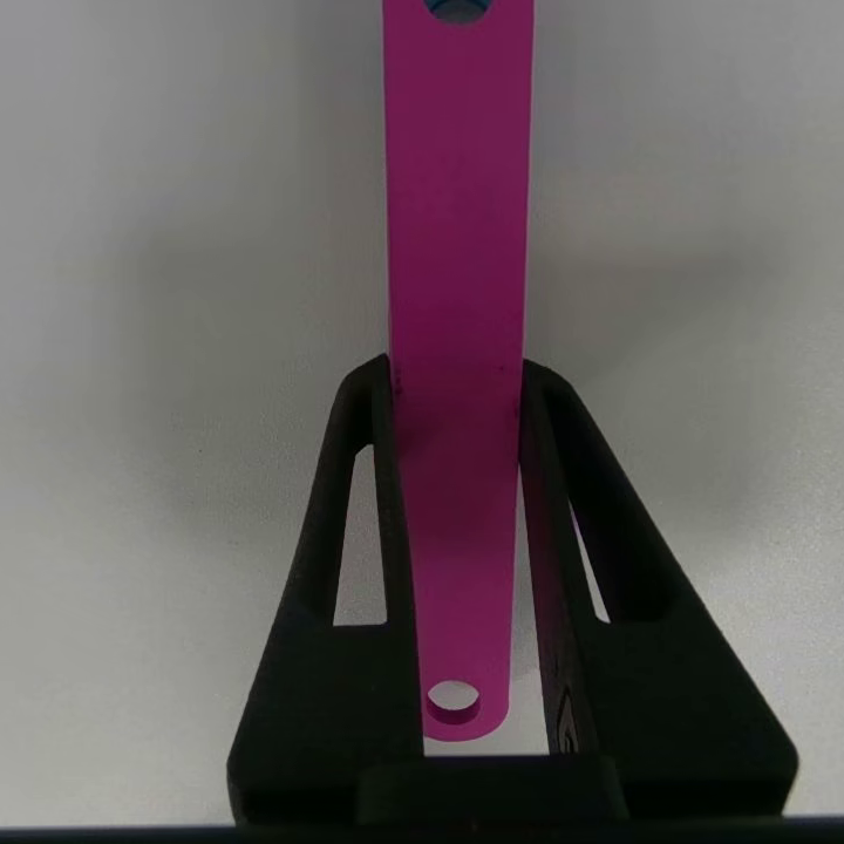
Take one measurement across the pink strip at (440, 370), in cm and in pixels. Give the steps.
Physical size ~ 1.8 cm
Edges: (394, 370), (521, 370)
Size in pixels = 521 - 394 = 127 px
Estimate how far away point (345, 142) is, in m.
0.116
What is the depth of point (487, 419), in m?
0.110
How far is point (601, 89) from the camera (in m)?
0.110
